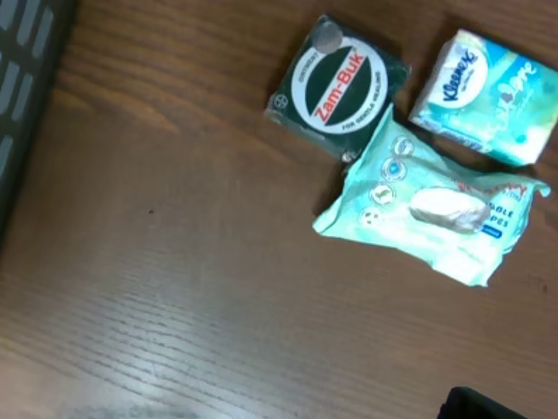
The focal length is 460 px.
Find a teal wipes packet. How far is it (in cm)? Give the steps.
Position in the image: (436, 210)
Edges: (349, 167), (512, 248)
Size in pixels = √((512 − 349)² + (248 − 167)²) = 182 px
True size ≈ 10.4 cm
Distance = focal length × true size ÷ size in pixels = 460 × 10.4 ÷ 182 = 26.3 cm
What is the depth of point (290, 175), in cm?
29.7
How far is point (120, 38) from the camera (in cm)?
29.5
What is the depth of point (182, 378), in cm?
31.3
